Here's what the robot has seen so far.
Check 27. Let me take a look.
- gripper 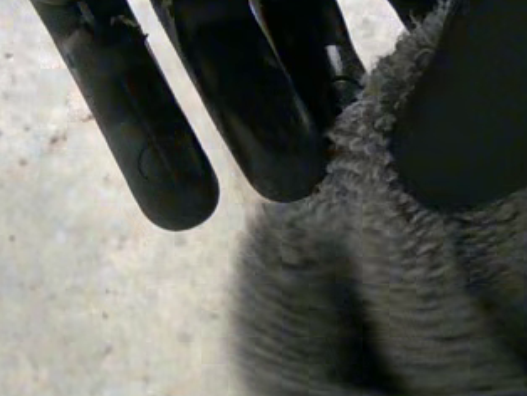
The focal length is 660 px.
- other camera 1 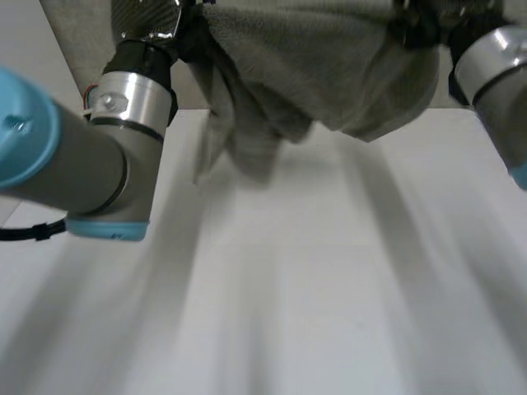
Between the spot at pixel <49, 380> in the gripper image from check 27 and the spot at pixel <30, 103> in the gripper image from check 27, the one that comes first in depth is the spot at pixel <49, 380> in the gripper image from check 27.
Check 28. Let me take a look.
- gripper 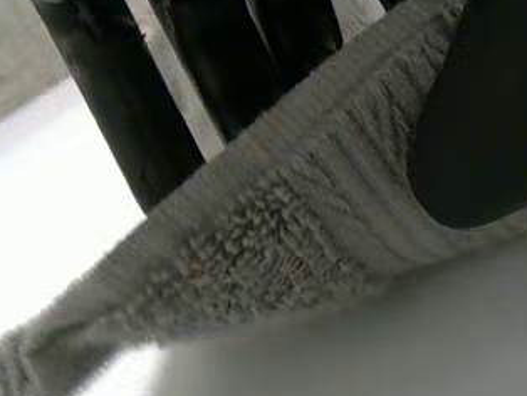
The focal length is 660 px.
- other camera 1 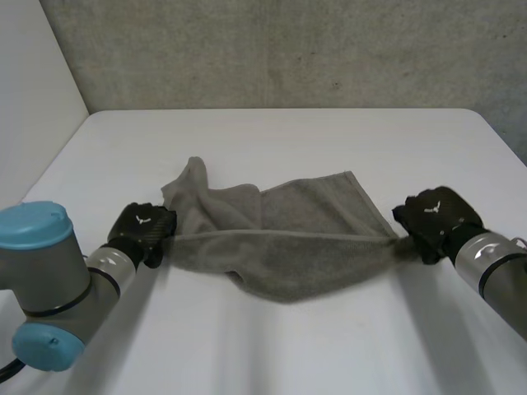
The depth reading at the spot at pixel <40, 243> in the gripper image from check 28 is 14.9 inches.
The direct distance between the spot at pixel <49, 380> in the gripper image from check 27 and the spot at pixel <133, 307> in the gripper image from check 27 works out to 3.5 inches.
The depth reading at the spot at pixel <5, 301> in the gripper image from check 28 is 13.7 inches.
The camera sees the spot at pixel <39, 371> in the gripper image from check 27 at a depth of 22.8 inches.
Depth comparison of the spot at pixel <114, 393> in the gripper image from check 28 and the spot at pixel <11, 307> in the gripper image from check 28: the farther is the spot at pixel <11, 307> in the gripper image from check 28.
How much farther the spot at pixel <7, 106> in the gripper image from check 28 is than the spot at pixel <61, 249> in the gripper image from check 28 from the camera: 10.2 inches.
